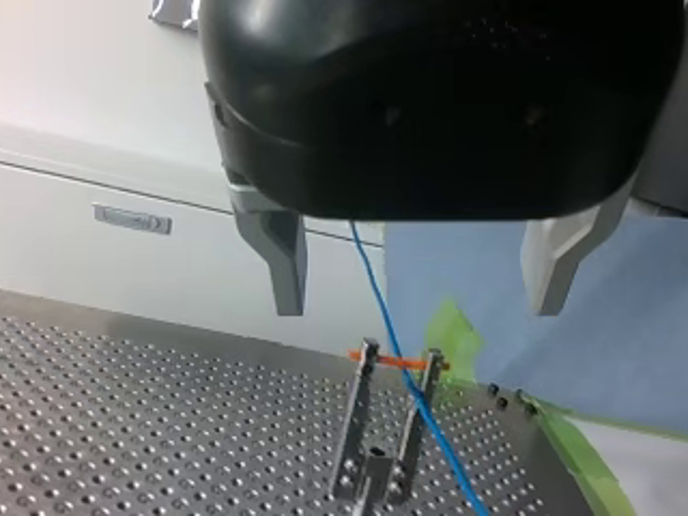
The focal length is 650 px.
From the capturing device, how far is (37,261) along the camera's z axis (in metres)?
1.08

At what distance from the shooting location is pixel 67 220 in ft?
3.51

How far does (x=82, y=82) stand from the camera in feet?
4.19

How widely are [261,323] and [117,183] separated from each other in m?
0.33

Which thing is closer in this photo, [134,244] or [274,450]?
[274,450]

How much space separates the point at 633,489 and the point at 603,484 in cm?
2.9

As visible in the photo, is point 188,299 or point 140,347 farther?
point 188,299

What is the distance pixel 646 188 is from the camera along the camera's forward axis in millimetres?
1232

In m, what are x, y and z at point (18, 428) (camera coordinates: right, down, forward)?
(-0.209, 0.110, 0.426)

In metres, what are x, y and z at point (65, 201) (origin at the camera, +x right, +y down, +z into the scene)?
(-0.443, -0.090, 1.064)

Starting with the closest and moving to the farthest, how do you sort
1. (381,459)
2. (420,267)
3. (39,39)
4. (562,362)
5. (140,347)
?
(381,459) → (140,347) → (562,362) → (420,267) → (39,39)

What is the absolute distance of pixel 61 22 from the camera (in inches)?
49.23

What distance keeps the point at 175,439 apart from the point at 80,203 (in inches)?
28.29

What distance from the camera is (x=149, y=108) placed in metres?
1.29

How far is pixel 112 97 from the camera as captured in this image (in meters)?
1.29

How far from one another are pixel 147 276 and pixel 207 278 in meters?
0.10

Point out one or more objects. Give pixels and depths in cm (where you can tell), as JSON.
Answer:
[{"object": "blue cable", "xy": [392, 332]}, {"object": "forked clip post", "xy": [377, 465], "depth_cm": 24.7}]

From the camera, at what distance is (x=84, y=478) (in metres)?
0.39
